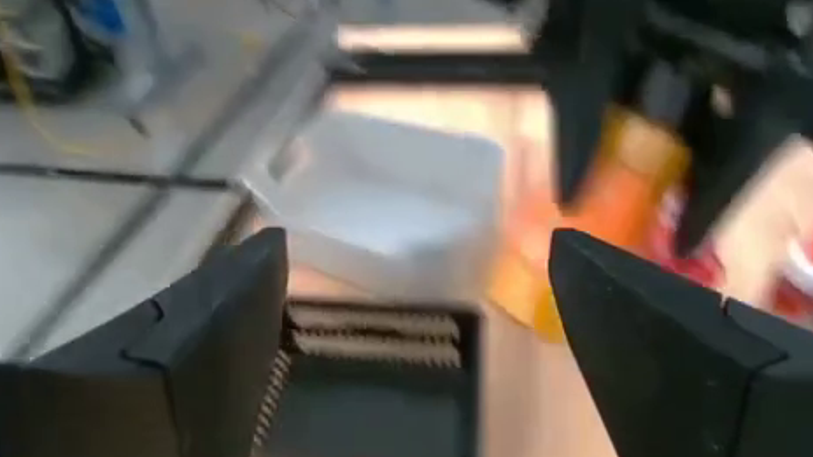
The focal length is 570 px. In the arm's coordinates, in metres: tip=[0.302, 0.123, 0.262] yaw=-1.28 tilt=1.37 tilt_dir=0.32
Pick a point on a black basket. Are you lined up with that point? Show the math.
Black basket: pixel (372, 400)
Going straight down, the gripper lands: below the picture
Gap right in the picture ≈ -0.046 m
Gap up in the picture ≈ 0.159 m
Picture right, in the arm's axes = (cos(yaw), sin(yaw)) = (cos(-1.28), sin(-1.28)) = (0.287, -0.958)
Picture up, in the arm's axes = (-sin(yaw), cos(yaw)) = (0.958, 0.287)
Move = gap right * picture right + gap up * picture up = -0.046 * (0.287, -0.958) + 0.159 * (0.958, 0.287) = (0.139, 0.090) m
Target = tip + move = (0.302, 0.123) + (0.139, 0.090) = (0.441, 0.213) m
Length of the move = sqrt(0.139^2 + 0.090^2) = 0.166 m
Lined up (within 0.02 m)? 0.166 >= 0.02, so no
